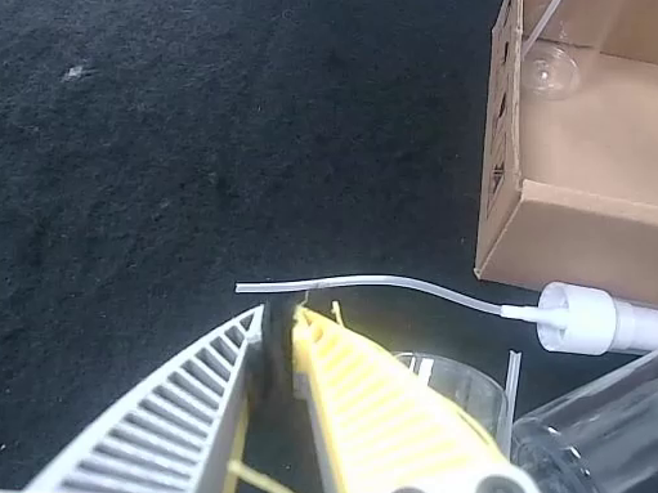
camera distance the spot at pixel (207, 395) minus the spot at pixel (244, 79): -7.2 inches
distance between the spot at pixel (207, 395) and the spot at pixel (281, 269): 5.0 inches
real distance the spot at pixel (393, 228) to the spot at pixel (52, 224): 5.4 inches
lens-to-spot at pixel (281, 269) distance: 8.9 inches
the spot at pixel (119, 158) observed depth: 10.0 inches
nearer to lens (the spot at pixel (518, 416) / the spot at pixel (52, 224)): the spot at pixel (518, 416)
